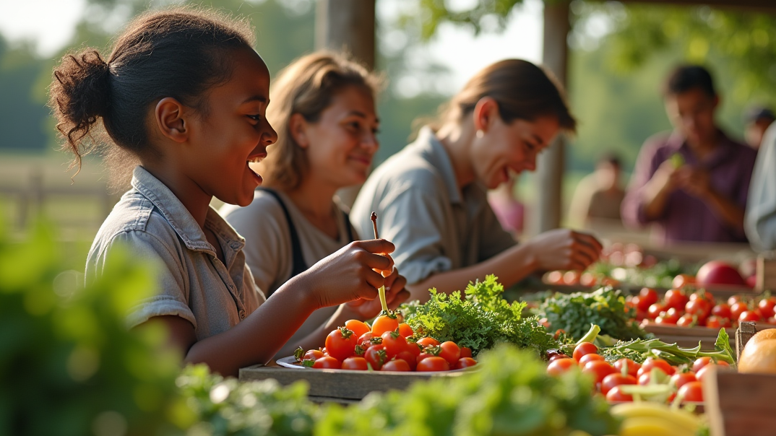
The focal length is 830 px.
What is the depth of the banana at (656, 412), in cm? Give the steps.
Edges: (613, 405), (701, 423)
Real span ≈ 19.1 cm
Span in pixels = sqrt((701 - 613)^2 + (423 - 405)^2) = 90 px
Distance = focal length * real span / span in pixels = 830 * 19.1 / 90 = 176.1 cm
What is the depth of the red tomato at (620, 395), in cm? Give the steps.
Edges: (605, 398), (632, 396)
Real span ≈ 6.6 cm
Span in pixels = sqrt((632 - 605)^2 + (398 - 396)^2) = 27 px
Distance = focal length * real span / span in pixels = 830 * 6.6 / 27 = 202.9 cm
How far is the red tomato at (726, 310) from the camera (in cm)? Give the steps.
Edges: (712, 309), (745, 309)
Real span ≈ 15.6 cm
Span in pixels = 745 - 712 = 33 px
Distance = focal length * real span / span in pixels = 830 * 15.6 / 33 = 392.4 cm
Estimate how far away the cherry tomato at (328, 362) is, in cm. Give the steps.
Edges: (312, 366), (340, 366)
Real span ≈ 8.5 cm
Span in pixels = 340 - 312 = 28 px
Distance = focal length * real span / span in pixels = 830 * 8.5 / 28 = 252.0 cm
